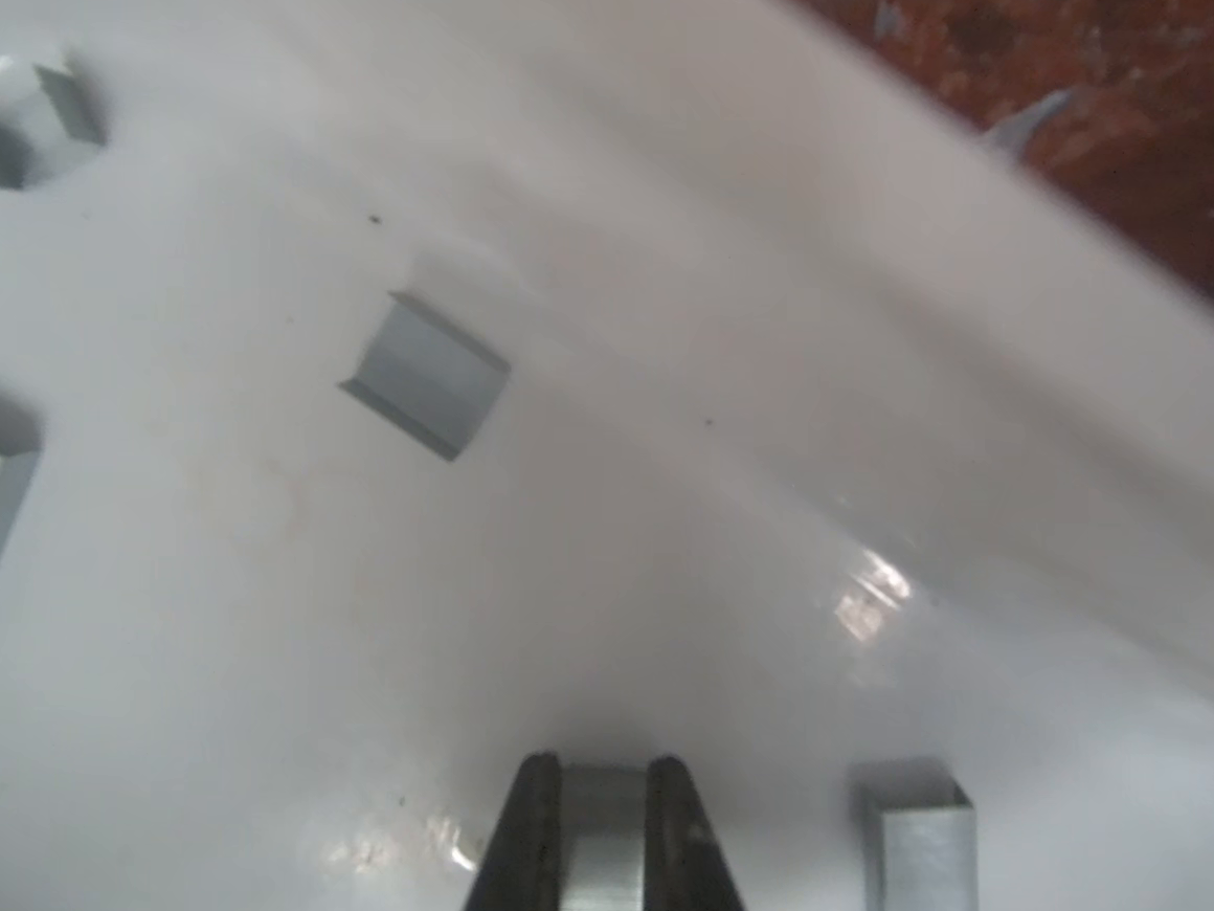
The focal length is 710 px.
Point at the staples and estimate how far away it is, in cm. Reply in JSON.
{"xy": [429, 373], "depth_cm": 9.0}
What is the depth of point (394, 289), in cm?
9.0
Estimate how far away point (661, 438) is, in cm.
9.2
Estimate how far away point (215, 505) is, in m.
0.094
